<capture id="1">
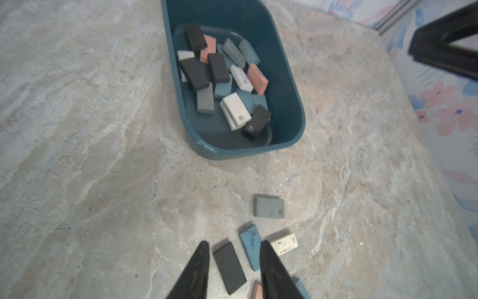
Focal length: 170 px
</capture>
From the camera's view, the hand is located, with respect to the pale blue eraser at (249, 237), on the left.
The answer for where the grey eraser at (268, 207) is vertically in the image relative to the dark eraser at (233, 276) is up.
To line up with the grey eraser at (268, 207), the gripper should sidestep right.
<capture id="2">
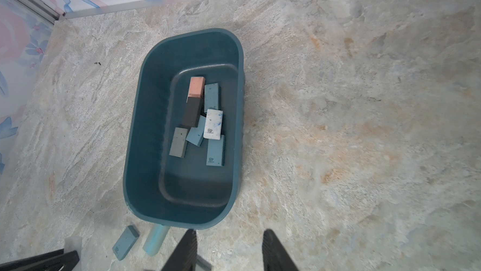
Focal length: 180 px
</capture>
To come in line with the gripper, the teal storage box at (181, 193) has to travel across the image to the right.
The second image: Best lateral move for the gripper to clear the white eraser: right.
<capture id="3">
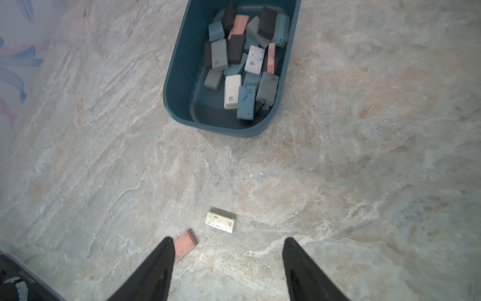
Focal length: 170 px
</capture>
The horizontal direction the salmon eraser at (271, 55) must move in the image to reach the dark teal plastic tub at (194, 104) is left.
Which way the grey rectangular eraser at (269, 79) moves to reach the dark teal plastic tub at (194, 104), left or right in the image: left.
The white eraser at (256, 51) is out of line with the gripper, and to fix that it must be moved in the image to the left.
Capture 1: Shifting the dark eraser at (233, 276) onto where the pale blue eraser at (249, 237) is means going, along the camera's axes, 0.021 m right, 0.034 m up and 0.018 m forward.
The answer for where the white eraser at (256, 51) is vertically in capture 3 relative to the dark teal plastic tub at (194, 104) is up.
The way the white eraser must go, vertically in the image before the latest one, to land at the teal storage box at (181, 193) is down.
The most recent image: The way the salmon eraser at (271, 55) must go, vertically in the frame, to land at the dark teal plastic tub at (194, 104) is down.
